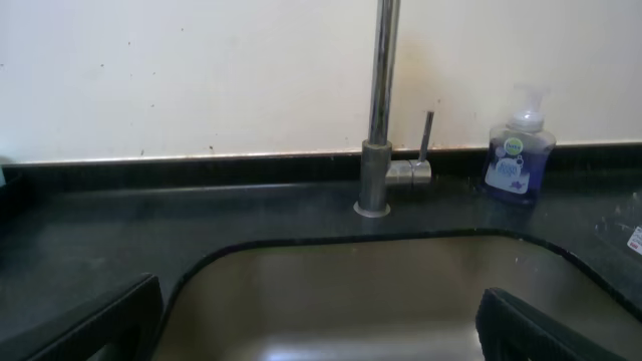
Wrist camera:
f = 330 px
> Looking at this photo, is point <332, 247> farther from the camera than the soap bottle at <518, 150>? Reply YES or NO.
NO
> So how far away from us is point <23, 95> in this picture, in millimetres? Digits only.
427
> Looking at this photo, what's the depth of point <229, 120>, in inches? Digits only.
18.4
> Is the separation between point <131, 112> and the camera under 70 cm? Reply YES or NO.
YES
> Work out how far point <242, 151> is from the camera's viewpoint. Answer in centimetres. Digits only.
48.8
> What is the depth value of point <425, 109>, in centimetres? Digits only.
49.4
